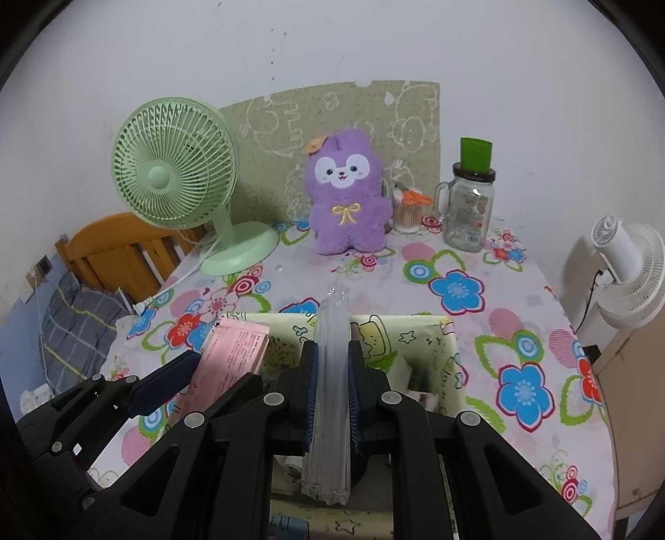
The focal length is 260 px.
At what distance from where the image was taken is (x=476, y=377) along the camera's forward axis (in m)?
0.230

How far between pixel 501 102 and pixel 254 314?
0.554 meters

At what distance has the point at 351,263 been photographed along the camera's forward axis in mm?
408

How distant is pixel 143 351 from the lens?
316 mm

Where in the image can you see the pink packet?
(233, 357)

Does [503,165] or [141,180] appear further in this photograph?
[503,165]

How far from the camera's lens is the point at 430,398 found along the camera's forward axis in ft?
0.485

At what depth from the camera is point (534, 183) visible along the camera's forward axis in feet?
1.316

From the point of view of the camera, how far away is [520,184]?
414 millimetres

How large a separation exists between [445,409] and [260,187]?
52.6cm

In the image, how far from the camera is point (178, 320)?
36.0 centimetres

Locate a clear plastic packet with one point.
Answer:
(333, 374)

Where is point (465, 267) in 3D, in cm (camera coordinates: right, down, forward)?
(21.3, -2.6, 36.5)

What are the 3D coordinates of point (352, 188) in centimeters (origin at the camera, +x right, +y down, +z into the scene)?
(3.5, -15.1, 38.5)

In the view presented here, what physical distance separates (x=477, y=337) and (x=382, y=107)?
0.409m

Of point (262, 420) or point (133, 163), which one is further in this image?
point (133, 163)

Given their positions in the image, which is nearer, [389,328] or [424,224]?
[389,328]

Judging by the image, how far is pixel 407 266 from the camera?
38.6 centimetres

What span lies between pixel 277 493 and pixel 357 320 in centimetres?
15.8

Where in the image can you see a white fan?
[628,270]
